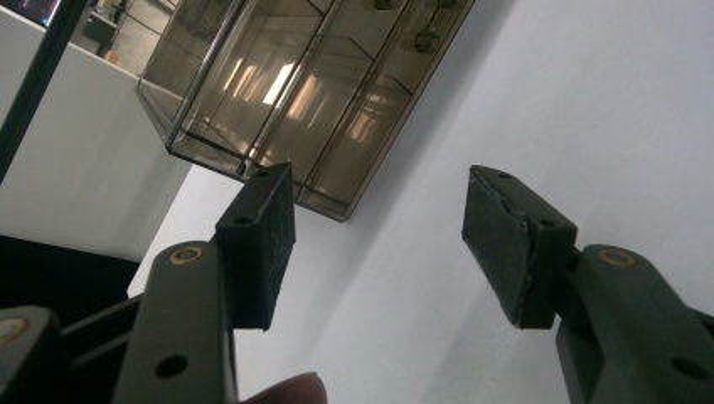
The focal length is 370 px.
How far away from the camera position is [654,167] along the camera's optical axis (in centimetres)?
12.3

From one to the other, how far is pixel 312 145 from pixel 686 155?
0.469ft

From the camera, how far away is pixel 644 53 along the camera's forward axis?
0.14 m

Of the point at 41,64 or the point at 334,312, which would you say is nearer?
the point at 334,312

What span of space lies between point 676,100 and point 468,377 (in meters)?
0.12

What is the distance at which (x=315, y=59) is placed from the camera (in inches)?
6.41

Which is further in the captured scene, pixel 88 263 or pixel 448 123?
pixel 88 263

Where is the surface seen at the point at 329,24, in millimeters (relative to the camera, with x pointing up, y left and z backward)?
(78, 11, -159)

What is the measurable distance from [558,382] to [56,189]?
4.737 feet

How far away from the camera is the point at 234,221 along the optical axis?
80mm

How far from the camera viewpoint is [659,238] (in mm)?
116

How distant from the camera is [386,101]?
0.19 m

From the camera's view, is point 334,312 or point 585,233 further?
point 334,312

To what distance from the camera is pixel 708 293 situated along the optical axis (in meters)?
0.10

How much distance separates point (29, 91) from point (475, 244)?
95.8cm

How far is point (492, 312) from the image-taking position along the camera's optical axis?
142 millimetres

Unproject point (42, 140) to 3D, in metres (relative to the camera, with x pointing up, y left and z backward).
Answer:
(0.187, 0.962, -1.113)
